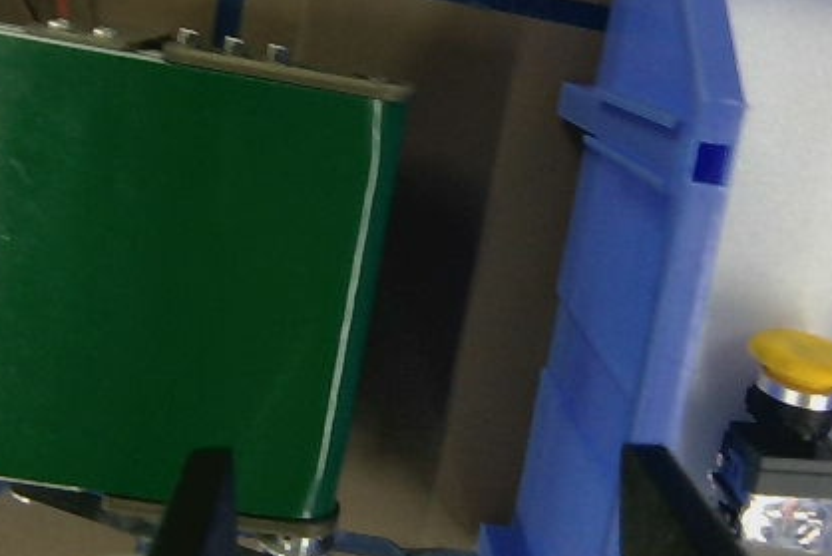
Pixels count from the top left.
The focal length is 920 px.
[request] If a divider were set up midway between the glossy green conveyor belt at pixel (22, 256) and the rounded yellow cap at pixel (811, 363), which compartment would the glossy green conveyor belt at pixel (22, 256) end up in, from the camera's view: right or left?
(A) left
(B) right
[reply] (A)
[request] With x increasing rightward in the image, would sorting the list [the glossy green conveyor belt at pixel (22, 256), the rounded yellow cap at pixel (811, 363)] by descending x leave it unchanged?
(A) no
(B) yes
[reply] (A)
